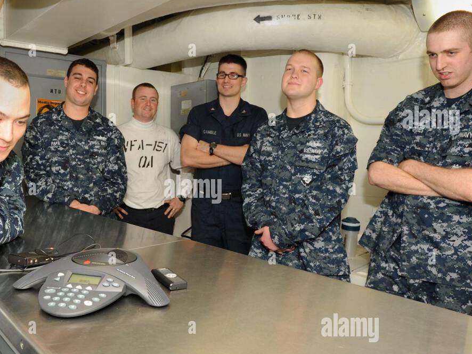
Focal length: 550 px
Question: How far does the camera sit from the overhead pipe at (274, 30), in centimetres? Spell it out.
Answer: three hundred centimetres

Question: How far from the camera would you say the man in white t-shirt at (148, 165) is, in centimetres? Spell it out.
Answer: three hundred thirty-eight centimetres

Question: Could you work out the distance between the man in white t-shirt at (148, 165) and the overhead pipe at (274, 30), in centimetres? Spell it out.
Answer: one hundred eight centimetres

